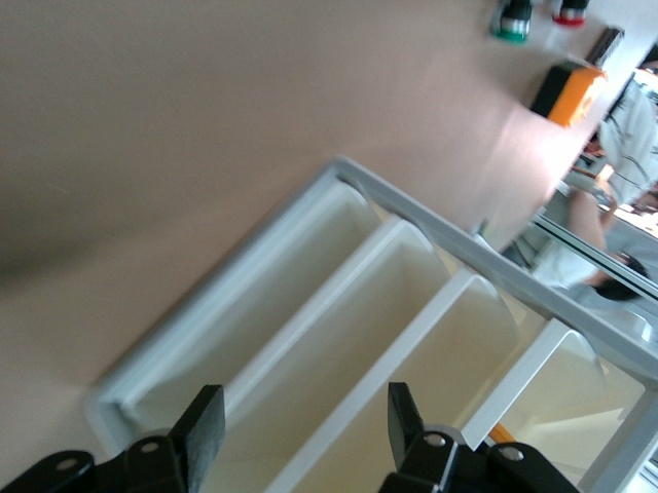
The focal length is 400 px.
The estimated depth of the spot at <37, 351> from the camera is 25.4 centimeters.
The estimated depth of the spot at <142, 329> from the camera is 31.0 centimeters.
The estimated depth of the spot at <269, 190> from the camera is 31.9 centimeters.
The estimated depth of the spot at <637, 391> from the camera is 26.0 centimeters.
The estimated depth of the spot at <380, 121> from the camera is 37.0 centimeters.
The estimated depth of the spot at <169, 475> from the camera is 9.4 centimeters.
